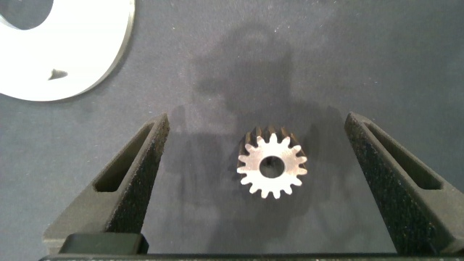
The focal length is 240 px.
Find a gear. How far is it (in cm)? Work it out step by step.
Pixel: (268, 143)
Endpoints: (238, 162), (304, 162)
Size in pixels = 304 - 238 = 66 px
Actual size: about 3.9 cm
Distance = focal length * actual size / size in pixels = 240 * 3.9 / 66 = 14.2 cm
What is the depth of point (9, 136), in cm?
17.5
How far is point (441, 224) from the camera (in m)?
0.066
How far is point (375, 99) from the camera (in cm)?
14.9
